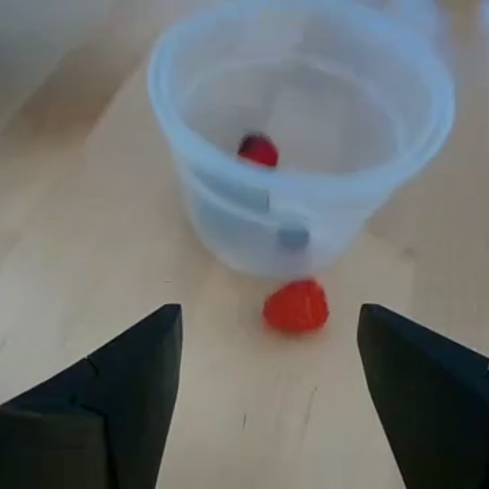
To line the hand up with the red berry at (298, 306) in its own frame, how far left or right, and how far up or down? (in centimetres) It's 2.3 cm to the right and 3.2 cm down in the gripper's frame.
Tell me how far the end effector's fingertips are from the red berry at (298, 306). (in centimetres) About 8.2 cm from the red berry at (298, 306).
